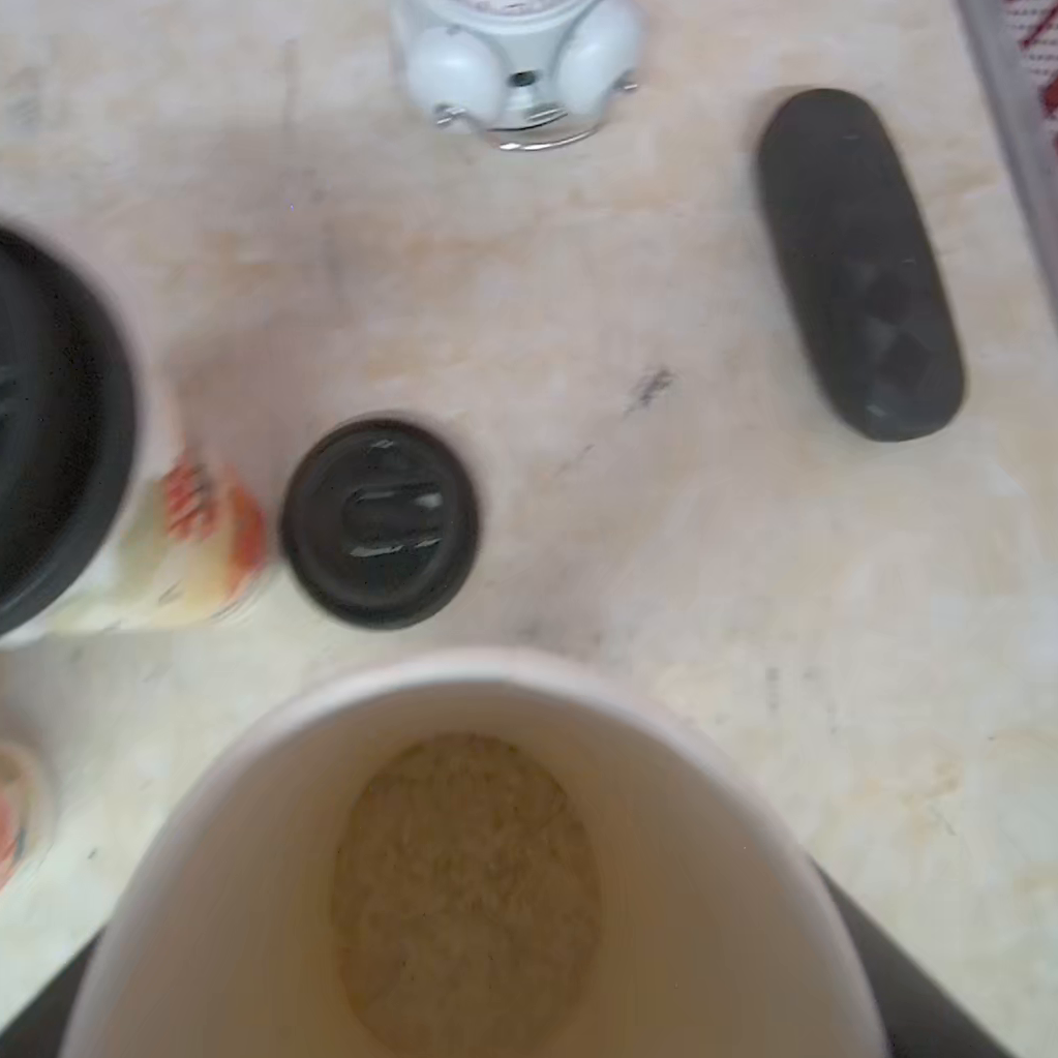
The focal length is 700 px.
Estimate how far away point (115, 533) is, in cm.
15.0
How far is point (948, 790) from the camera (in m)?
0.298
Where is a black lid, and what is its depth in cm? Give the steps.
Location: (381, 518)
Edge pixels: (310, 452), (453, 595)
Apparent size = √((453 - 310)² + (595 - 452)²) = 202 px
Physical size ≈ 8.7 cm
Depth = focal length × physical size / apparent size = 700 × 8.7 / 202 = 30.1 cm
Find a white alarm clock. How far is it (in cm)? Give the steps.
Location: (518, 36)
Edge pixels: (392, 25), (642, 25)
Apparent size = 642 - 392 = 250 px
Physical size ≈ 12.2 cm
Depth = focal length × physical size / apparent size = 700 × 12.2 / 250 = 34.2 cm
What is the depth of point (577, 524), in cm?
32.1
